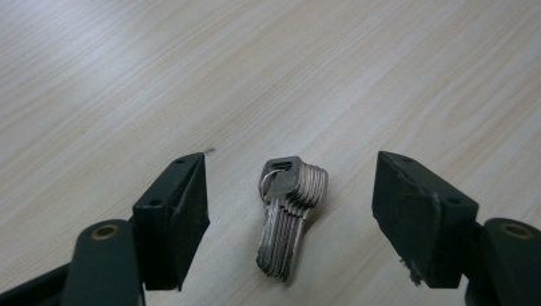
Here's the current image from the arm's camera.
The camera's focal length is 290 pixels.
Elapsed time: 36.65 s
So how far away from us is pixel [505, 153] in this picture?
140 mm
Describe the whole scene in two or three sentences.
A bunch of metal keys on a ring lies on a light wood-grain surface. Two black gripper fingers reach in from the lower left and lower right, open on either side of the keys.
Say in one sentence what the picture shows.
The picture shows a bunch of silver-coloured keys on a pale wood-grain surface between two open black gripper fingers.
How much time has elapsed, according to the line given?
36.65 seconds
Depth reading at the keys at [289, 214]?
127 mm
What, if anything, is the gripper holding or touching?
The gripper is open and isn't holding anything.
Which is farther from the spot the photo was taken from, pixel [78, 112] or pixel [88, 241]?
pixel [78, 112]
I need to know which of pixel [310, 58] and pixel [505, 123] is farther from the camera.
pixel [310, 58]
